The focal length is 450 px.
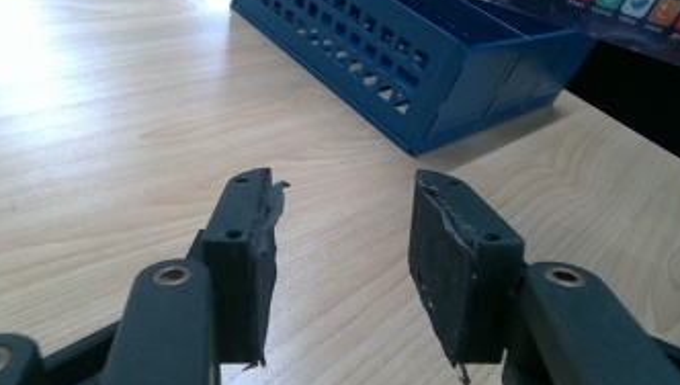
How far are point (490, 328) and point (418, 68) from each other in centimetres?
26.6

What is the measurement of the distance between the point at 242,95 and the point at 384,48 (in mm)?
111

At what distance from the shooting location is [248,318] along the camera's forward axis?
0.083 metres

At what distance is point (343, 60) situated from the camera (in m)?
0.373

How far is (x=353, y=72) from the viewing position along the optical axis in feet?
1.207

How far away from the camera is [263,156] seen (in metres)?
0.292

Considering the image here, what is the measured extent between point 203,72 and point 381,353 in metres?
0.252

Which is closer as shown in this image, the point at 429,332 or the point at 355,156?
the point at 429,332

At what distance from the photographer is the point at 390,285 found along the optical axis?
0.243m

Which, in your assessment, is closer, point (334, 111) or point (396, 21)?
point (396, 21)

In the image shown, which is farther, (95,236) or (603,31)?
(603,31)

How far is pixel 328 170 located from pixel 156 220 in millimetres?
119

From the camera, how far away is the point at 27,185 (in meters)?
0.219

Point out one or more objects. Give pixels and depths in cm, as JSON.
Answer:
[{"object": "rack", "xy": [414, 52], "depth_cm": 31.8}, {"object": "book", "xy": [642, 9], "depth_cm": 27.4}]

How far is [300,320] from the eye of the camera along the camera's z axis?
0.689 feet

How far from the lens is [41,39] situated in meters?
0.315

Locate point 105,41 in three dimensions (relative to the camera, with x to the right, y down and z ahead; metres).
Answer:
(-0.181, -0.116, 0.337)

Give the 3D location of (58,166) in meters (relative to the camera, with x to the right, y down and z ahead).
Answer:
(-0.154, -0.014, 0.234)
